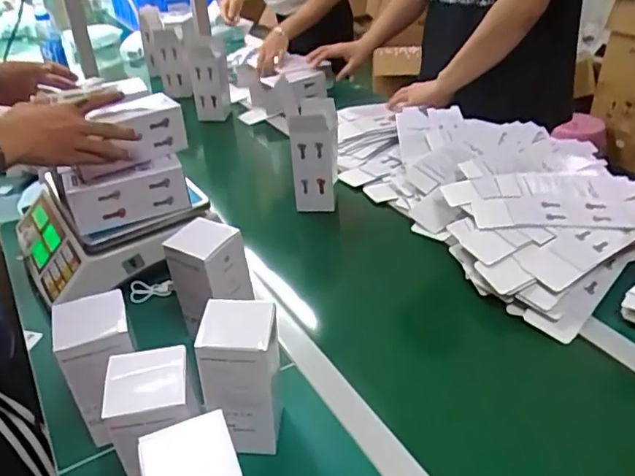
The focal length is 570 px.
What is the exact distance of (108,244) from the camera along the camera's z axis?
0.830m

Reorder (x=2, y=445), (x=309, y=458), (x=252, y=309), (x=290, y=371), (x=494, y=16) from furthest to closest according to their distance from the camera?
(x=494, y=16)
(x=2, y=445)
(x=290, y=371)
(x=309, y=458)
(x=252, y=309)

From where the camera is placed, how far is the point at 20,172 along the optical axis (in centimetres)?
121.7

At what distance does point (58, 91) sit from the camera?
0.945m

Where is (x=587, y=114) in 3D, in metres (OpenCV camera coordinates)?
(1.177, -0.538, 2.495)

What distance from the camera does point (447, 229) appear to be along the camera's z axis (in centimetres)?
95.7

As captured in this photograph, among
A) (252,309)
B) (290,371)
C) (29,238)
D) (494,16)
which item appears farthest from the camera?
(494,16)

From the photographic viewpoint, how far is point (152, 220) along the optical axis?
0.845 meters

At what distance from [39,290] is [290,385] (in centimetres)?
42.2

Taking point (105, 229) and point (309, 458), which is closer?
point (309, 458)

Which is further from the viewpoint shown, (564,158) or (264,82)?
(264,82)

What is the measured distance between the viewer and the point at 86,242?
0.816 m

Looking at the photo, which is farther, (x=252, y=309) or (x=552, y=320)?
(x=552, y=320)

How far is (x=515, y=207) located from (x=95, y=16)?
2.171m

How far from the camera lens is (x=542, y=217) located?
2.853 ft

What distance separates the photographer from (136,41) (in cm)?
183.8

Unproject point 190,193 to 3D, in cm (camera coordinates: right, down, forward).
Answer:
(-19.9, -6.9, 89.6)

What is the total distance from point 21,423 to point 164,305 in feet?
0.811

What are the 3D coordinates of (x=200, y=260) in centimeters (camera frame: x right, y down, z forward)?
(-13.7, 2.6, 67.0)

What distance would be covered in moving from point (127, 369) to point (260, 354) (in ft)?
0.416

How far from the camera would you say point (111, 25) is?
7.348 ft

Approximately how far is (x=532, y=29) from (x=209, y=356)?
0.953m

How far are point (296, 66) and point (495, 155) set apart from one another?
0.730 metres
